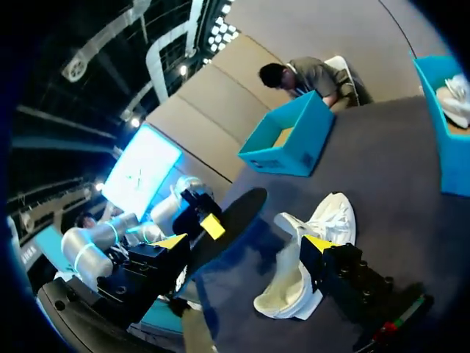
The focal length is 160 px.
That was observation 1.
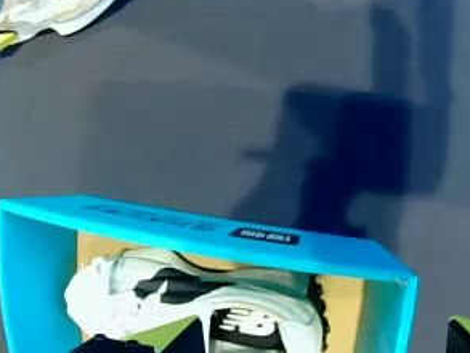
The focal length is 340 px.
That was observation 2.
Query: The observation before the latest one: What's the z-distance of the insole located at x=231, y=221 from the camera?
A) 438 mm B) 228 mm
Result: B) 228 mm
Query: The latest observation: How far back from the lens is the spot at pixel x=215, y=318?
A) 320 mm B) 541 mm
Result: A) 320 mm
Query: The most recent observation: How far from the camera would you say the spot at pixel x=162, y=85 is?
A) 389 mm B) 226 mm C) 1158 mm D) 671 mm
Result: A) 389 mm
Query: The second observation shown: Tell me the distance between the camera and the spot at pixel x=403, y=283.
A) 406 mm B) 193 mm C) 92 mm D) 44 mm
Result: B) 193 mm
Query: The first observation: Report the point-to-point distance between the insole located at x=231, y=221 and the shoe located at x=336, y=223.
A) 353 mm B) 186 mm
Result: B) 186 mm
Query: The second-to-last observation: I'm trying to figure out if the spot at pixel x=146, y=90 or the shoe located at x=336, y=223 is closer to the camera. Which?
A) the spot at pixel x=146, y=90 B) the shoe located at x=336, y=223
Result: B) the shoe located at x=336, y=223
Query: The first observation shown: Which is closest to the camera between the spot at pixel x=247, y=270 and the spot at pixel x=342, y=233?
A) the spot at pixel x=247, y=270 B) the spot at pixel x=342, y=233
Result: B) the spot at pixel x=342, y=233
